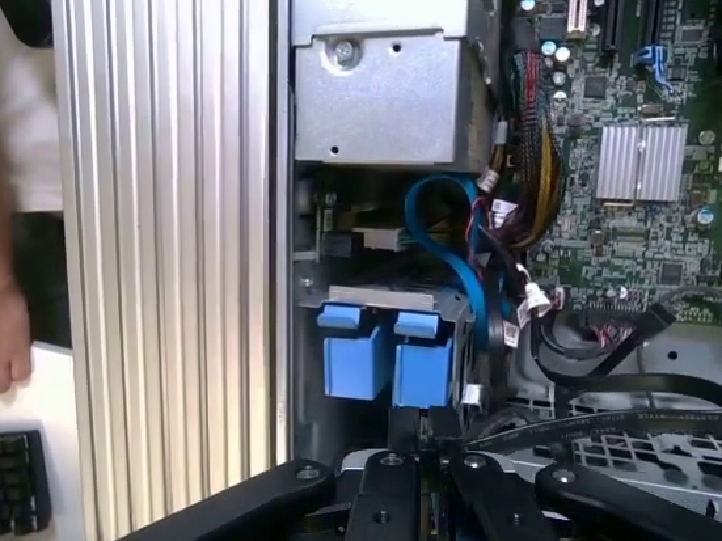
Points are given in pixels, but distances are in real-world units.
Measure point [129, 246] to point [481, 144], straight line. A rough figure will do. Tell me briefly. Straight-line distance, point [129, 246] to point [481, 144]: 31 centimetres.
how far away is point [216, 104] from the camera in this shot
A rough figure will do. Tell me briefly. Point [216, 104] is at a depth of 39 centimetres.
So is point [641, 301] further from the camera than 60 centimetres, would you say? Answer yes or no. no
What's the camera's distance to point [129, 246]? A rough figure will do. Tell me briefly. The distance between the lens and point [129, 246] is 44 centimetres.
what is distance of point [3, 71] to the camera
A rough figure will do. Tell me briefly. Point [3, 71] has a depth from the camera of 60 centimetres.
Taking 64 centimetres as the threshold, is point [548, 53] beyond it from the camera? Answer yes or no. no
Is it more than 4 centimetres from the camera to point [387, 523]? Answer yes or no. yes
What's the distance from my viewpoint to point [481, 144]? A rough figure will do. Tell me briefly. Point [481, 144] lies at roughly 27 centimetres from the camera.
